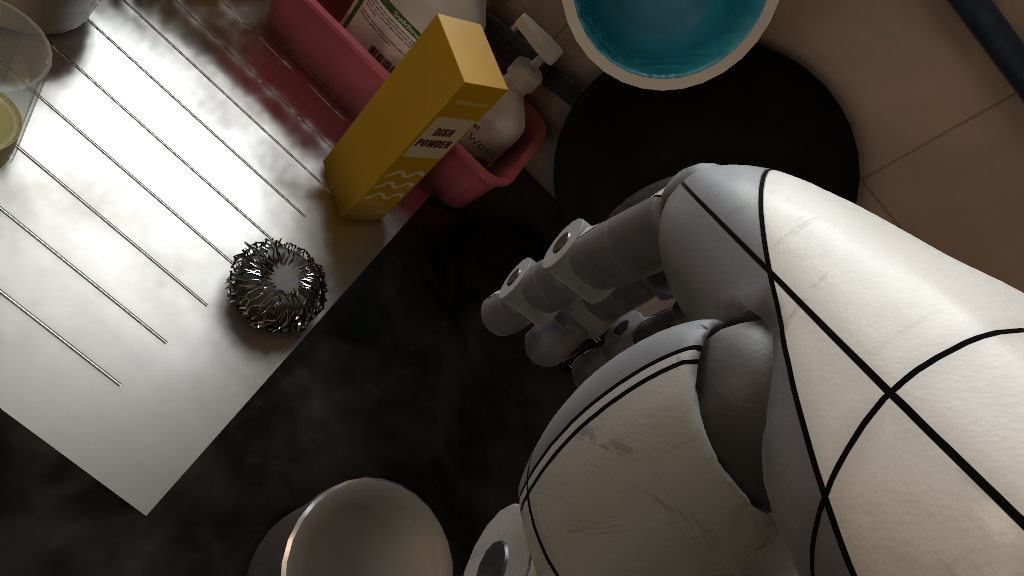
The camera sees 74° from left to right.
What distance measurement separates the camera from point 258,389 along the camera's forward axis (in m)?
0.48

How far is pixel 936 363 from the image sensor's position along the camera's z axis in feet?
0.21

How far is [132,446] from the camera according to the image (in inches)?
16.36

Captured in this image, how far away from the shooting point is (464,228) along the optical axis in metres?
0.68

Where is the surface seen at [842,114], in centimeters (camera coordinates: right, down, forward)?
(29.7, -15.6, 61.3)

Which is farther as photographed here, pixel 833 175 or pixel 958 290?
pixel 833 175

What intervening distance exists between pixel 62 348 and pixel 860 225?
0.46 metres

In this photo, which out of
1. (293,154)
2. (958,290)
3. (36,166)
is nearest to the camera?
(958,290)

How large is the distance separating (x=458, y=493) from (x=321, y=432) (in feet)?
0.40

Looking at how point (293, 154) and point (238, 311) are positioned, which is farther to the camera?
point (293, 154)

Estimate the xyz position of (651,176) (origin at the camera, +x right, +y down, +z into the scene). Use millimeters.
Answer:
(146, -116, 713)

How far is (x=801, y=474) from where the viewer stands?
6.9 centimetres

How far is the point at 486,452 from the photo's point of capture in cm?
57.9

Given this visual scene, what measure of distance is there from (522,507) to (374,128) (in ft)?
1.59

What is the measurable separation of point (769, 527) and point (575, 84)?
0.64 metres

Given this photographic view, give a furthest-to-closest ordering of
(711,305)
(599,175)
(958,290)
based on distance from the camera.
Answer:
(599,175), (711,305), (958,290)

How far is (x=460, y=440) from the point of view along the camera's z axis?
0.57m

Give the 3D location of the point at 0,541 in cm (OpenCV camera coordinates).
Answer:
(-26.8, 13.3, 35.8)

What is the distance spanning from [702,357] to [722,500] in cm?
1.8

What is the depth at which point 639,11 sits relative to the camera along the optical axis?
0.59 meters

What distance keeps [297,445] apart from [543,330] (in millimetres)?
320

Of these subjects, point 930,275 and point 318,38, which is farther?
point 318,38

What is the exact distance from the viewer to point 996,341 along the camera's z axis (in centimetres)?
6.3
